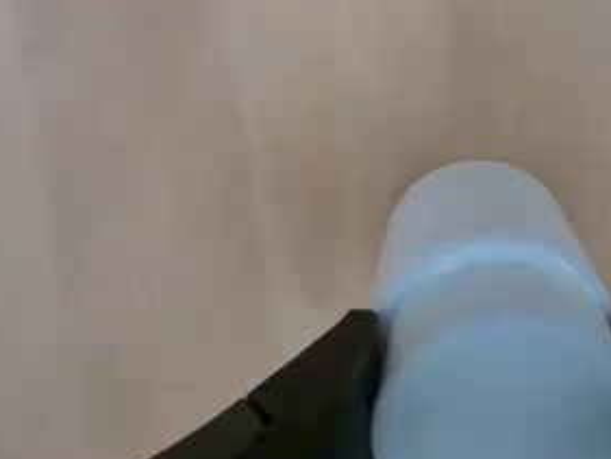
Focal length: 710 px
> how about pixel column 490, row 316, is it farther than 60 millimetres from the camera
Yes.
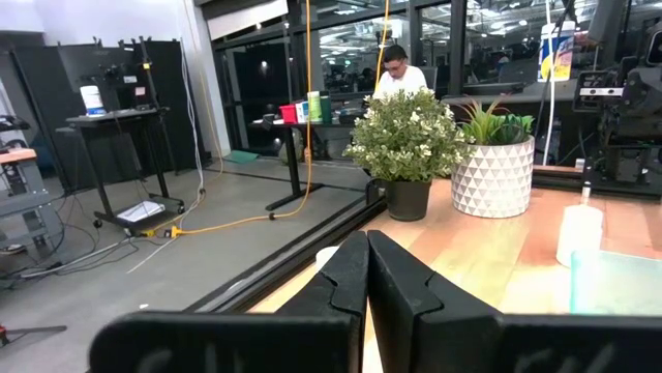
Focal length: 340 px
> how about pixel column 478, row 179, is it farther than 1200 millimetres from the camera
No.
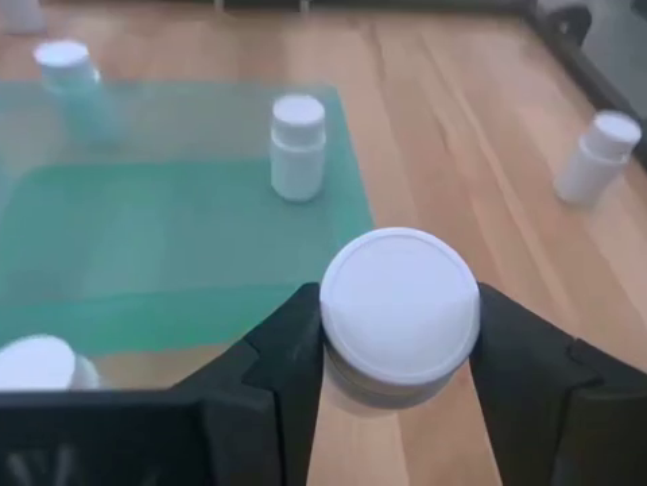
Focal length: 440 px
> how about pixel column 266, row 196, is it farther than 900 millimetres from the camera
No.
